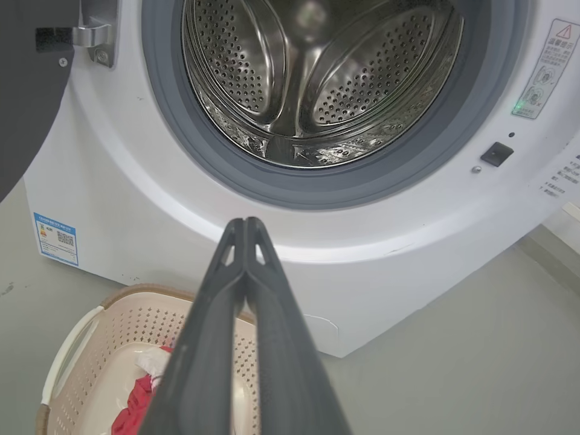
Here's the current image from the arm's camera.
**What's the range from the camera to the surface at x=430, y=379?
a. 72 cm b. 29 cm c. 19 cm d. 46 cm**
a

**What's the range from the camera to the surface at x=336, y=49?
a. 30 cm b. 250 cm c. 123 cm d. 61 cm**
d

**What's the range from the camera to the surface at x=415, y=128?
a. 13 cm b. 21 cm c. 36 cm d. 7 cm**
c

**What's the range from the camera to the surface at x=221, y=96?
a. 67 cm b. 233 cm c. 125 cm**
a

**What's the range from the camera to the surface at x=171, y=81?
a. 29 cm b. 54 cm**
a

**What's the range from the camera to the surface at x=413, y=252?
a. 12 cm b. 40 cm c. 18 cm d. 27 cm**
b

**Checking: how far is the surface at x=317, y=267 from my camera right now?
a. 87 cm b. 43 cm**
b

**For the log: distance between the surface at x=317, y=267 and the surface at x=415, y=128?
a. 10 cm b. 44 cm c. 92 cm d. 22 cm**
d

